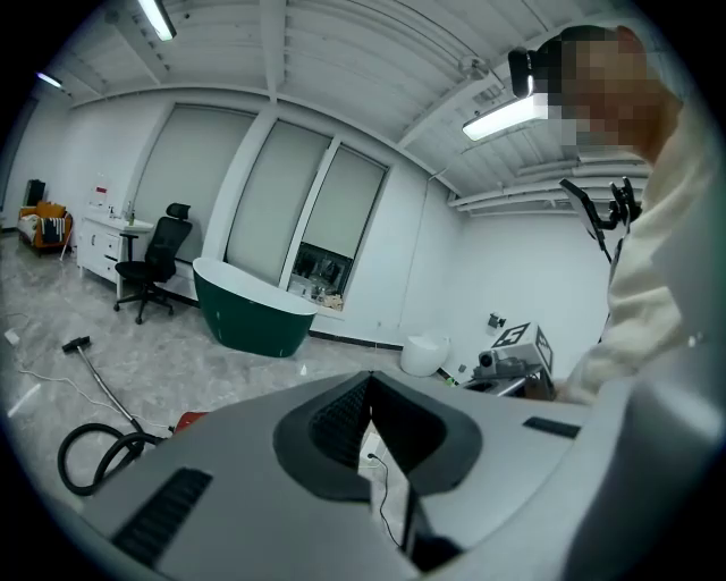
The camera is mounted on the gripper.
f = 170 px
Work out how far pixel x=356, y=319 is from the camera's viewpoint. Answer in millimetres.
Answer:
About 2365 mm.
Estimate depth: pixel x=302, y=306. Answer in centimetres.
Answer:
About 185.0 cm.
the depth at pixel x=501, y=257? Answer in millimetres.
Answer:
About 1903 mm.
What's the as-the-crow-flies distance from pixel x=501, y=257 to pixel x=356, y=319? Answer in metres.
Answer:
About 2.147 m.
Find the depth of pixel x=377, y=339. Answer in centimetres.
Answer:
About 254.6 cm.
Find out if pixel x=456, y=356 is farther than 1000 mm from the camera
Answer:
Yes.
